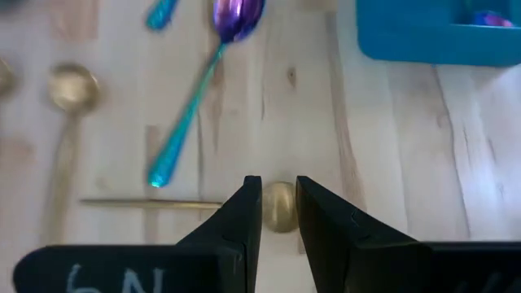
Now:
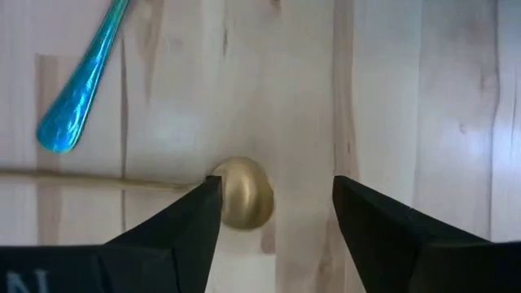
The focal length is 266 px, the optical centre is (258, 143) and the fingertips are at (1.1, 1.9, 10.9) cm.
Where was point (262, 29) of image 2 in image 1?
[286, 100]
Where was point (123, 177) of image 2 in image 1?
[200, 201]
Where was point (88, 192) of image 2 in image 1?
[177, 212]
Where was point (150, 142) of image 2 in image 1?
[217, 177]
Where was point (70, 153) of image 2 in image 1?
[164, 187]
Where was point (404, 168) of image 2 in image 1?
[394, 185]
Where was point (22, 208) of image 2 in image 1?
[133, 225]
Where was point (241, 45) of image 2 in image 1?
[273, 112]
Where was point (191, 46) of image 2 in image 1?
[242, 116]
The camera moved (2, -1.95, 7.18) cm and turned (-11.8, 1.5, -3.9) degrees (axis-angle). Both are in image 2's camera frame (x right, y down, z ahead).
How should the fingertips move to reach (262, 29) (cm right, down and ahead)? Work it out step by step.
Same point in image 1: (286, 100)
Lens distortion: small
Without the rotation = (286, 100) rotated by (11.8, -1.5, 3.9) degrees = (285, 43)
Disparity in x = 285 - 262 = 23 px
Pixels from centre = 285 - 258 = 27 px
Depth = (focal length * move right - pixels from centre * move ahead) / disparity = (266 * 2 - 27 * 7.18) / 23 = (532 - 193.86) / 23 = 338.14 / 23 = 14.7 cm
Right of the camera = (x - centre x) * depth / focal length = (262 - 258) * 14.7 / 266 = 0.2 cm
Down from the camera = (y - centre y) * depth / focal length = (29 - 143) * 14.7 / 266 = -6.3 cm
Offset = (right, down, depth) - fingertips = (0.2, -6.3, 14.7) - (1.1, 1.9, 10.9) = (-0.9, -8.2, 3.8) cm
Would closing now pinch that exact spot? no
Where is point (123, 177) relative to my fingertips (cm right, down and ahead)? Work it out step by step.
Same point in image 1: (200, 201)
Lens distortion: small
Without the rotation = (200, 201) rotated by (11.8, -1.5, 3.9) degrees = (192, 141)
Disparity in x = 192 - 123 = 69 px
Pixels from centre = 192 - 258 = -66 px
Depth = (focal length * move right - pixels from centre * move ahead) / disparity = (266 * 2 - (-66) * 7.18) / 69 = (532 - (-473.88)) / 69 = 1005.88 / 69 = 14.6 cm
Right of the camera = (x - centre x) * depth / focal length = (123 - 258) * 14.6 / 266 = -7.4 cm
Down from the camera = (y - centre y) * depth / focal length = (177 - 143) * 14.6 / 266 = 1.9 cm
Offset = (right, down, depth) - fingertips = (-7.4, 1.9, 14.6) - (1.1, 1.9, 10.9) = (-8.5, 0.0, 3.7) cm
Would closing now pinch that exact spot? no
